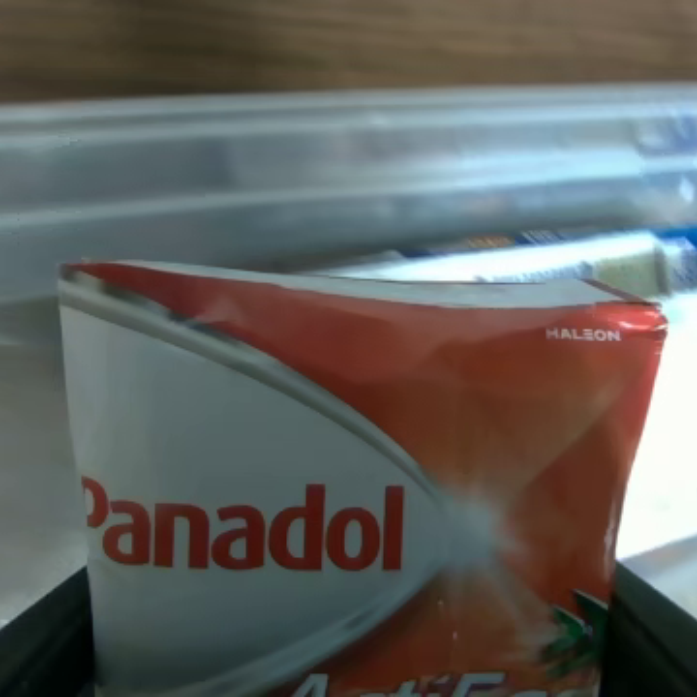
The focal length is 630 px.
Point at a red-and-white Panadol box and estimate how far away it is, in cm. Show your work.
Position in the image: (357, 438)
Endpoints: (82, 480), (624, 480)
Size in the image = 624 - 82 = 542 px
Physical size: about 6.0 cm
Distance from the camera = focal length * physical size / size in the image = 630 * 6.0 / 542 = 7.0 cm
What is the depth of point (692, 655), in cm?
6.0
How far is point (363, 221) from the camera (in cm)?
20.8
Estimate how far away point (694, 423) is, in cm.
18.2
